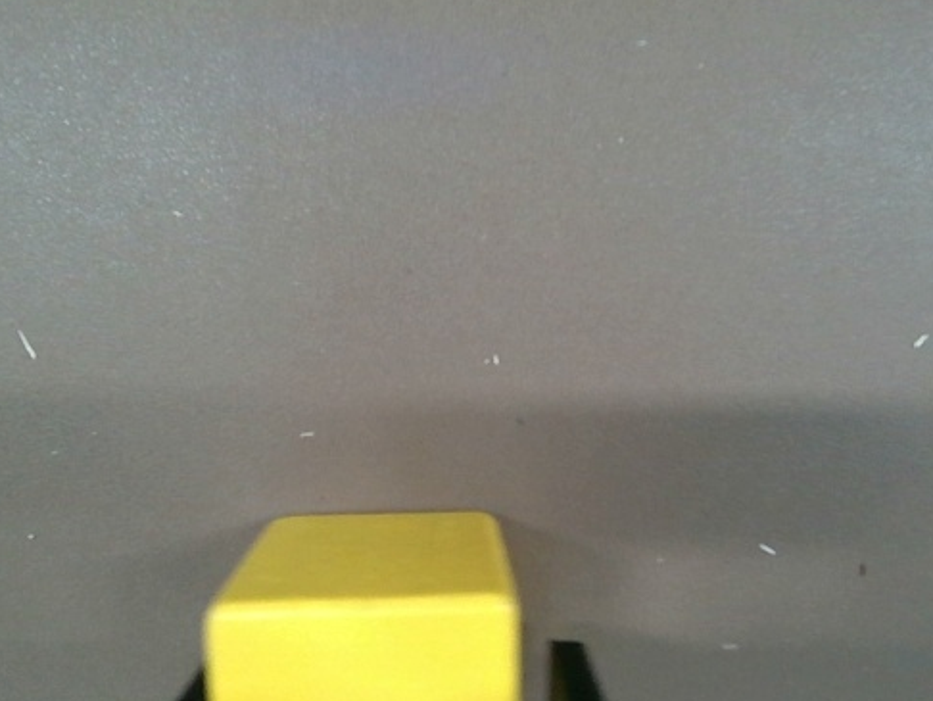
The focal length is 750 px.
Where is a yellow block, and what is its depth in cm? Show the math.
Position in the image: (365, 630)
Endpoints: (208, 689), (519, 689)
Span in pixels = 519 − 208 = 311 px
Actual span ≈ 4.9 cm
Distance from the camera = focal length × actual span ÷ span in pixels = 750 × 4.9 ÷ 311 = 11.8 cm
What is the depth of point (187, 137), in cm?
15.2
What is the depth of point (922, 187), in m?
0.15
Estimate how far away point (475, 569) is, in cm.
12.9
